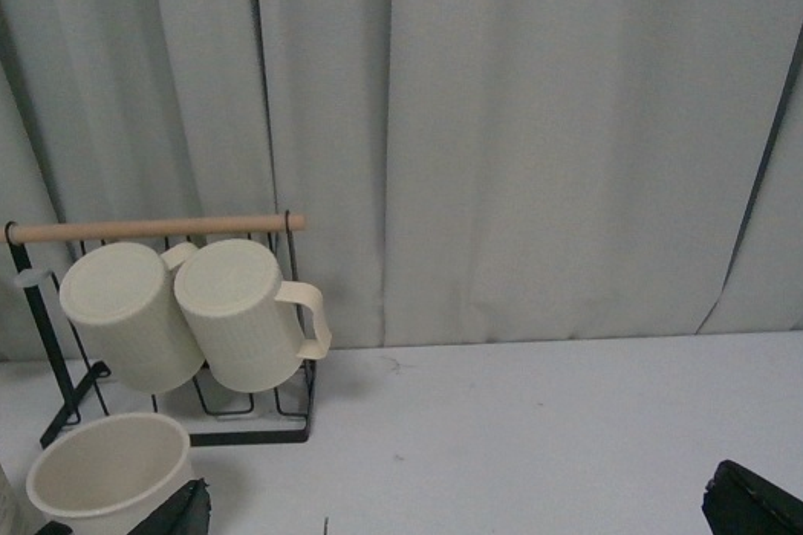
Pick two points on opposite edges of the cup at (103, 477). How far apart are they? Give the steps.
Physical span ~ 9.3 cm
Opposite edges: (54, 519), (171, 420)
Apparent span = sqrt((171 - 54)**2 + (519 - 420)**2) = 153 px
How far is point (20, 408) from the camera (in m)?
0.575
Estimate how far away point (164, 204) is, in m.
0.537
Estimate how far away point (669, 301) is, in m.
0.622
